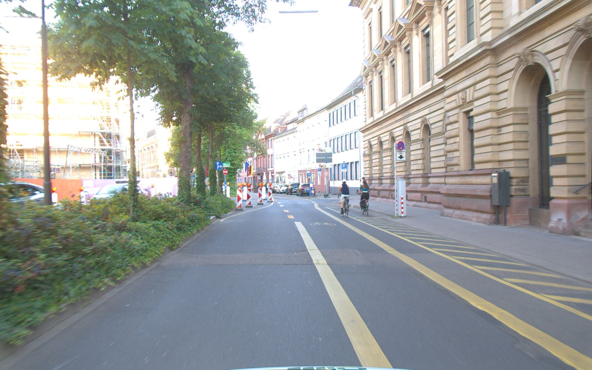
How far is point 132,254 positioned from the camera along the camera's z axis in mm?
8640

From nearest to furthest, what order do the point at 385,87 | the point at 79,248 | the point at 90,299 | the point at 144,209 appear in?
1. the point at 90,299
2. the point at 79,248
3. the point at 144,209
4. the point at 385,87

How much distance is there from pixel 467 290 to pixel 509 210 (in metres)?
9.95

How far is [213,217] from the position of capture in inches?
788

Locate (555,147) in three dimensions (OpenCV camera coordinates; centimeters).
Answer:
(688, -89, 1347)

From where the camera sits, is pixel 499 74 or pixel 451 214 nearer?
pixel 499 74

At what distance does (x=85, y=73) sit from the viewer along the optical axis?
34.1 feet

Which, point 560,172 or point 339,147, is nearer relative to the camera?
point 560,172

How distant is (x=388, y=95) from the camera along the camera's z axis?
34042 mm

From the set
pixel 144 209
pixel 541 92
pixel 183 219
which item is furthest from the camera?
pixel 541 92

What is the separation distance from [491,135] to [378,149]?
20701 mm

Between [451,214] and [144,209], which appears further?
[451,214]

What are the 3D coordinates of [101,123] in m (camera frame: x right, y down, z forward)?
(-26.40, -7.35, 65.88)

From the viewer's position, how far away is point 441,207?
77.6ft

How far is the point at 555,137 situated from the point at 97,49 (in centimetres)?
1161

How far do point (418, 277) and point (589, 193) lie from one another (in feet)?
24.3

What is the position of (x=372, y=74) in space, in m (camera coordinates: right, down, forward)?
(5.56, -8.00, 38.94)

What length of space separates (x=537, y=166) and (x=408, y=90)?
1556 cm

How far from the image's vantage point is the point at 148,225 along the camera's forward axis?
11.1 m

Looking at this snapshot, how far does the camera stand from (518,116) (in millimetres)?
15693

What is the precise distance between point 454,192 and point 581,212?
7.01 m

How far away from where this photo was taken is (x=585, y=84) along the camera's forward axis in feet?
42.6

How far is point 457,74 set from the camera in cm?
1965
